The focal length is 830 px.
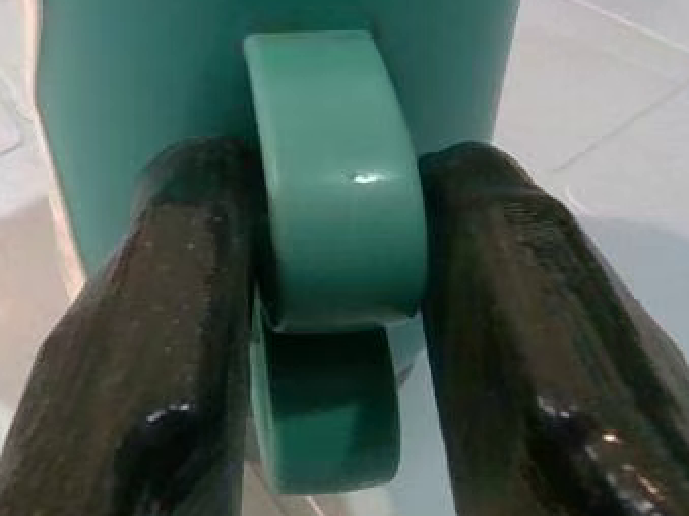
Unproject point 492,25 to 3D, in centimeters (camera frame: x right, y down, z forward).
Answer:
(2.1, -3.3, 11.5)

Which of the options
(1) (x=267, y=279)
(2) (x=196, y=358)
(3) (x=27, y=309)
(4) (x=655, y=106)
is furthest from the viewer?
(4) (x=655, y=106)

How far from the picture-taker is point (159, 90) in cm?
10.0

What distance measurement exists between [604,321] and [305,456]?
46 mm

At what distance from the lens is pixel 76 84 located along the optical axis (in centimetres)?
10.9

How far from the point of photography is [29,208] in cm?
20.3

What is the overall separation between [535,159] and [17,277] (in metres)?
0.142

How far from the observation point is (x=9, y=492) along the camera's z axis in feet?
0.194

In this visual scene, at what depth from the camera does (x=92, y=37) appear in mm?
101

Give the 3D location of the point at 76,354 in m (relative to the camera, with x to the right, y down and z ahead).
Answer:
(-0.020, 0.007, 0.063)

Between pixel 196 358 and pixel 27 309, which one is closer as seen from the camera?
pixel 196 358

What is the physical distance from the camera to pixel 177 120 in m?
0.102

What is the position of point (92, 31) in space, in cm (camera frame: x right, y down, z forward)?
(-3.2, -2.9, 10.0)

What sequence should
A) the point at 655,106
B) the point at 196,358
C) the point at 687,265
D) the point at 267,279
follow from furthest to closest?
1. the point at 655,106
2. the point at 687,265
3. the point at 267,279
4. the point at 196,358

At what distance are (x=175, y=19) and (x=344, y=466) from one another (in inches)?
2.24

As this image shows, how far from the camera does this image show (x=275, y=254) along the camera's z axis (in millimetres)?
80

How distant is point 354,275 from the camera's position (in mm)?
81

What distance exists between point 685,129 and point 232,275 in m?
0.221

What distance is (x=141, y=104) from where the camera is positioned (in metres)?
0.103

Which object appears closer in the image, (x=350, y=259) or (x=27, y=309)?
(x=350, y=259)

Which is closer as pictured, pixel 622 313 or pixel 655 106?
pixel 622 313

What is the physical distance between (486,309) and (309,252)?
1.8 centimetres

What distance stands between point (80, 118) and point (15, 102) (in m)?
0.146
